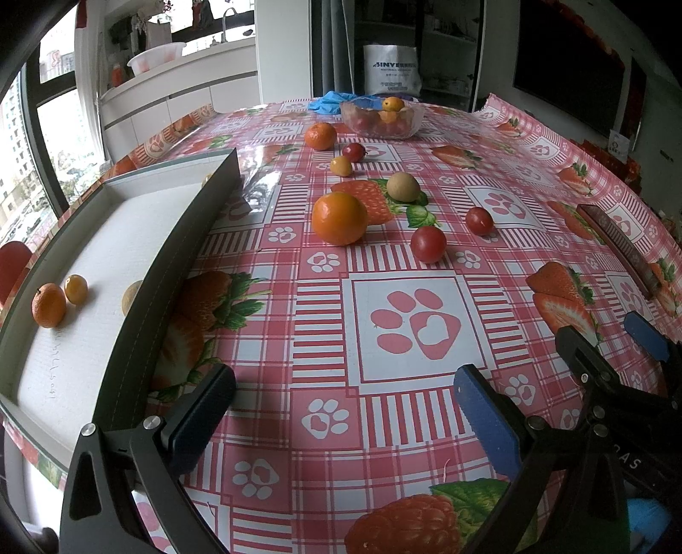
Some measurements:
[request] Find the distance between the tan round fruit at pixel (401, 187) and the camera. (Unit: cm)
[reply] ~19.7 cm
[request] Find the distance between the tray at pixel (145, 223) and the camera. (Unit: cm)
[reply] ~20.0 cm
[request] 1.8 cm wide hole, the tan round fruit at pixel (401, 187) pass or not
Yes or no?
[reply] No
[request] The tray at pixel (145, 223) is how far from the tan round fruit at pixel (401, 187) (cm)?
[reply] ~24.3 cm
